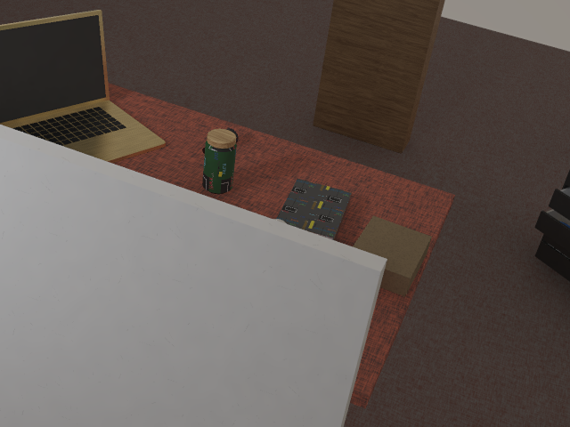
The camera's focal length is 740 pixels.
Between the book at <315, 208> and the box at <397, 251>, how far is it?
Answer: roughly 0.6 ft
How far is point <208, 148> from where the picture was taken?
Answer: roughly 4.8 ft
Can you tell how far point <321, 209> is from the camera?
Answer: roughly 4.8 ft
Based on this photo, what's the distance between the jar at <219, 161> and the laptop at <45, 84>?
Answer: roughly 1.5 ft
Tell which is farther away: the laptop at <45, 84> or point <430, 274>.
Answer: point <430, 274>
